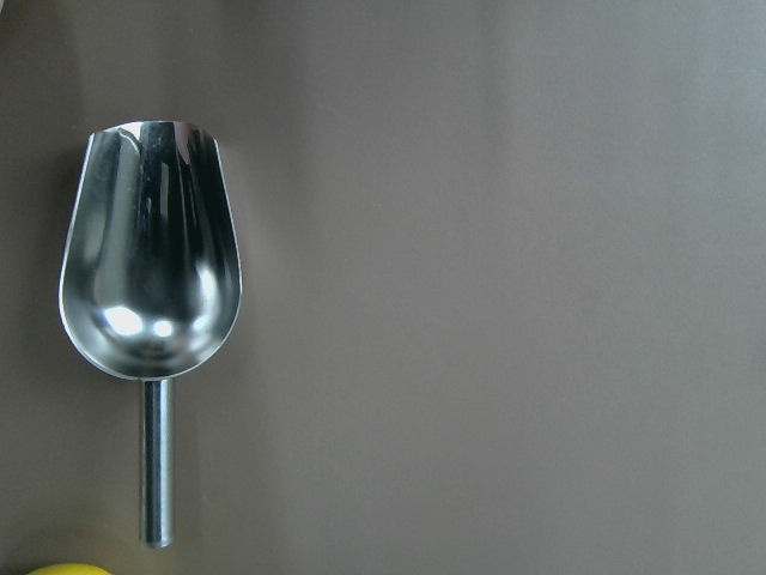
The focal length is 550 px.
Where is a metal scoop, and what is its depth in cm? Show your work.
Pixel: (149, 274)
Endpoints: (62, 317), (223, 344)
Apparent size = √((223 − 62)² + (344 − 317)²) = 163 px
Physical size ≈ 8.7 cm
Distance = focal length × physical size / apparent size = 550 × 8.7 / 163 = 29.4 cm
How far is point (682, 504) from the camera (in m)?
0.406
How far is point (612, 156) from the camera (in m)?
0.363
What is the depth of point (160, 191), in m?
0.320
